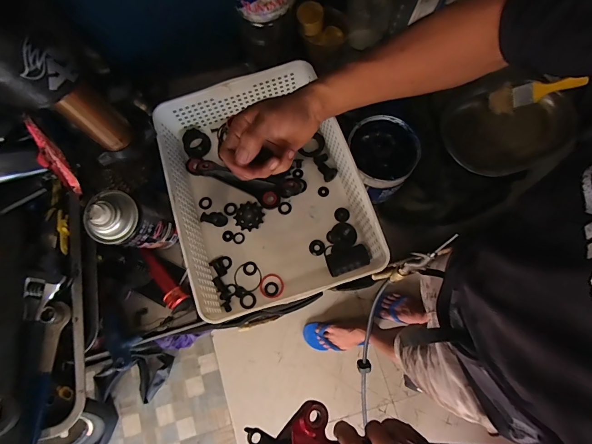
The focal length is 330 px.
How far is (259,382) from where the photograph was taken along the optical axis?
1.304m

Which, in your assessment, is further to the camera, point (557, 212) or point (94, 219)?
point (94, 219)

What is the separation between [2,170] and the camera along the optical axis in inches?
17.81

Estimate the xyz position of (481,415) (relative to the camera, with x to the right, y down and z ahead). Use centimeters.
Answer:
(28.3, 29.5, 51.1)

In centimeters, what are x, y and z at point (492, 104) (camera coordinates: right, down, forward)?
(33.6, -20.2, 57.3)

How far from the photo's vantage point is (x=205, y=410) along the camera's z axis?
4.199 feet

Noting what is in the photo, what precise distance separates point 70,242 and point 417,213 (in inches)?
19.94

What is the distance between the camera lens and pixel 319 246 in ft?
1.636

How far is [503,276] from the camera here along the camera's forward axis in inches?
13.47

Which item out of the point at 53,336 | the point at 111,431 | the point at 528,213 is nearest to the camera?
the point at 528,213

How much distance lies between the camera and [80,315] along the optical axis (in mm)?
435

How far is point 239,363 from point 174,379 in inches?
9.98

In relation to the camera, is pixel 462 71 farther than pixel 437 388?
No

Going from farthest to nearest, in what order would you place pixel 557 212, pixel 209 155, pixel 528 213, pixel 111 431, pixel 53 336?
pixel 111 431, pixel 209 155, pixel 53 336, pixel 528 213, pixel 557 212

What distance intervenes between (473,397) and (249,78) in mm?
598

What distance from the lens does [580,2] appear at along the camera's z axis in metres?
0.251

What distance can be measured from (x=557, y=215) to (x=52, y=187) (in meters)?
0.644

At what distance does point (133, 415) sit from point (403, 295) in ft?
3.714

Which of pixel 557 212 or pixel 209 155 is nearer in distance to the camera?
pixel 557 212

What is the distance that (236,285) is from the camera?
490mm

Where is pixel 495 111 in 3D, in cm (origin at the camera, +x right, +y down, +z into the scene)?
(34.1, -19.0, 57.3)

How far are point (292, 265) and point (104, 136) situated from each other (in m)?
0.305

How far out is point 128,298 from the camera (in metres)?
0.518
